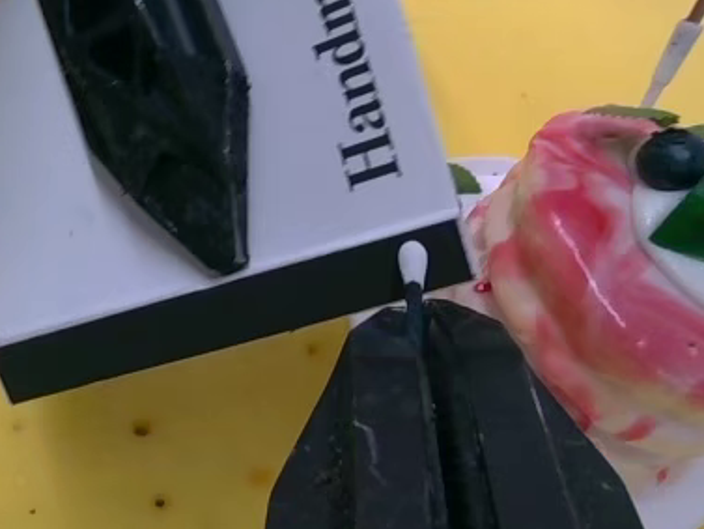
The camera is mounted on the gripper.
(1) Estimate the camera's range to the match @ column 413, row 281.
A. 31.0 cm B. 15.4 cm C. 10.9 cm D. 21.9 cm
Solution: C
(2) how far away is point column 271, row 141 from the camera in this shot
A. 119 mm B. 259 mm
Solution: A
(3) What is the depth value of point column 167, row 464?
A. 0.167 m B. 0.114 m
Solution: A
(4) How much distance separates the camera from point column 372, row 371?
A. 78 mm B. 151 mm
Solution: A
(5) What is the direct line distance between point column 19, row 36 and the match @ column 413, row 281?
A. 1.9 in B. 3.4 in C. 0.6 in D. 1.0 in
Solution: B
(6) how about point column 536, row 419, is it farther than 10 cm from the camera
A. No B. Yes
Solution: A
